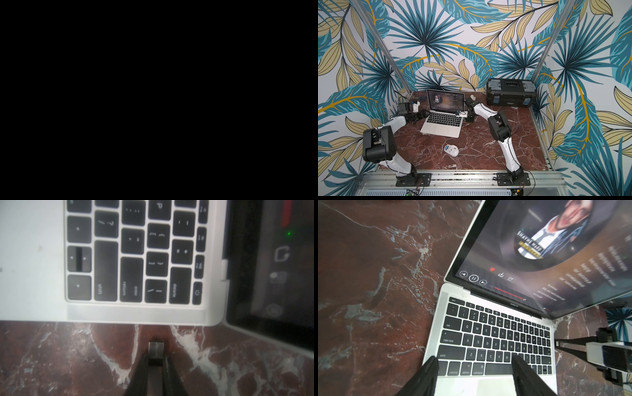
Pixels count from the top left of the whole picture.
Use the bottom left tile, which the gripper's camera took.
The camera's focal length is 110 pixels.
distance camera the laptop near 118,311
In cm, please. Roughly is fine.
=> The camera sees the laptop near 118,311 at a depth of 8 centimeters.
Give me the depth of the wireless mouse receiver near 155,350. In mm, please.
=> The range from the camera to the wireless mouse receiver near 155,350 is 89 millimeters.
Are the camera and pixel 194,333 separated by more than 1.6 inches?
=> yes
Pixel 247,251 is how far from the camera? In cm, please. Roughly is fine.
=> Pixel 247,251 has a depth from the camera of 7 centimeters.
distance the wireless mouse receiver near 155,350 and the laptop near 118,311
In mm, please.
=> The wireless mouse receiver near 155,350 and the laptop near 118,311 sit about 41 millimeters from each other.
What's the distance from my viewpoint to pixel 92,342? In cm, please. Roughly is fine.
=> The z-distance from the camera to pixel 92,342 is 9 centimeters.
